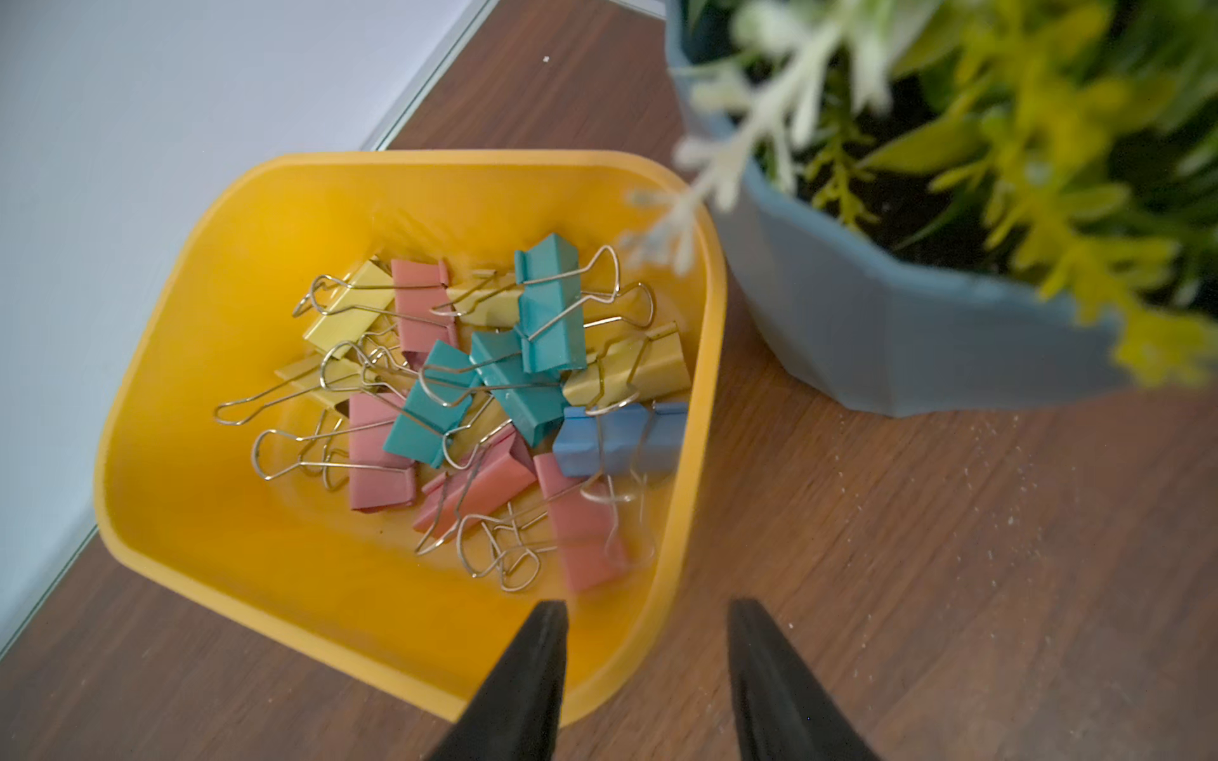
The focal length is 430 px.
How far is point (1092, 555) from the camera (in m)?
0.137
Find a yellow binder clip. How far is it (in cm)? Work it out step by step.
Location: (636, 371)
Opposite edges: (563, 390), (682, 354)
Size in the image = sqrt((682 - 563)^2 + (390 - 354)^2) = 124 px
True size: about 4.9 cm
Depth = focal length * true size / size in the image = 430 * 4.9 / 124 = 17.0 cm
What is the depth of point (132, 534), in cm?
15.7
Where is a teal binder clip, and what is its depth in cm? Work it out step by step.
Location: (530, 397)
Opposite edges: (482, 331), (556, 427)
Size in the image = sqrt((556 - 482)^2 + (427 - 331)^2) = 121 px
True size: about 5.1 cm
Depth = focal length * true size / size in the image = 430 * 5.1 / 121 = 18.1 cm
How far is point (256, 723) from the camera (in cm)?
19.8
